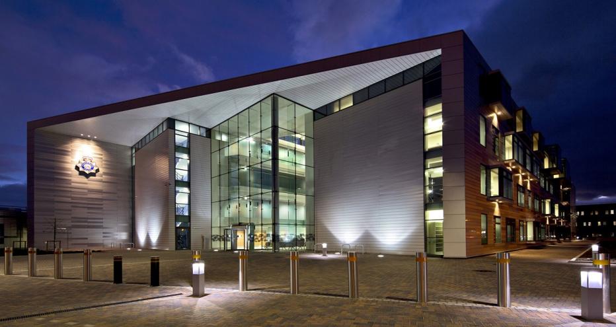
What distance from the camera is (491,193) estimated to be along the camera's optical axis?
24188mm

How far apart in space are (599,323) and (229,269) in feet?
39.7

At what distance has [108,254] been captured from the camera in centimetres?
2825

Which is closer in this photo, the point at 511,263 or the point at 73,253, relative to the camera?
the point at 511,263

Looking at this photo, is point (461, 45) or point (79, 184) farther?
point (79, 184)

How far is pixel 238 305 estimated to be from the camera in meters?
7.56

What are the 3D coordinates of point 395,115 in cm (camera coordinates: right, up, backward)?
(549, 298, -2389)

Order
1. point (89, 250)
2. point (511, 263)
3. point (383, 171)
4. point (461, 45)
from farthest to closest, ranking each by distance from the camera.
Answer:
point (383, 171) → point (461, 45) → point (511, 263) → point (89, 250)

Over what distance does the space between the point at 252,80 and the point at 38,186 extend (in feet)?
78.8

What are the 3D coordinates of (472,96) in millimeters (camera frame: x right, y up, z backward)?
(9376, 3849, -21750)

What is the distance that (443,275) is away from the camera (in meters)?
12.5

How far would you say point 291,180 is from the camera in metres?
29.0

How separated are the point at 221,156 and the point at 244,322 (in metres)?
29.5

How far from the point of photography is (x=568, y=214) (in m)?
79.1

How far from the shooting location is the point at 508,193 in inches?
1041

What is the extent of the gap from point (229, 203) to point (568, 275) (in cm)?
2572

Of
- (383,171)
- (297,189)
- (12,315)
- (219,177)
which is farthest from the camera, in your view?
(219,177)

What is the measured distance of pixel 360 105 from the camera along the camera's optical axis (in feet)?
86.4

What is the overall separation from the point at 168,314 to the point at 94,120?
3060 cm

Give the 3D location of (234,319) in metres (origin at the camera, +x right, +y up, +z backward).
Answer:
(-1.24, -2.64, -6.45)

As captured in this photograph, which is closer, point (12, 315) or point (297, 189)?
point (12, 315)

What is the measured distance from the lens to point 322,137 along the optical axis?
29484mm

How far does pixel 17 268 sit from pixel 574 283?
814 inches
